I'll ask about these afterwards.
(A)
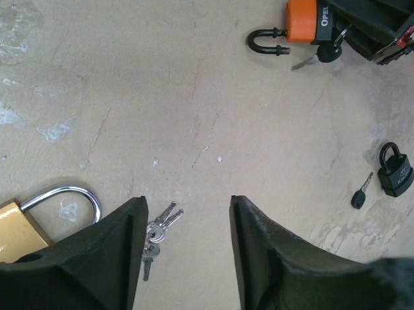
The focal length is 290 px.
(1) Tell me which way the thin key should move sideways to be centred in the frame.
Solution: left
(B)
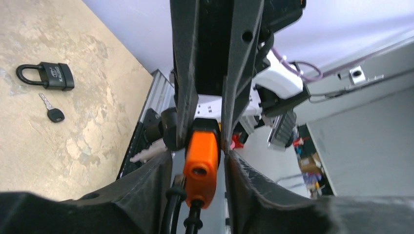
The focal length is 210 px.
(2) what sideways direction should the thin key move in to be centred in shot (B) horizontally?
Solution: right
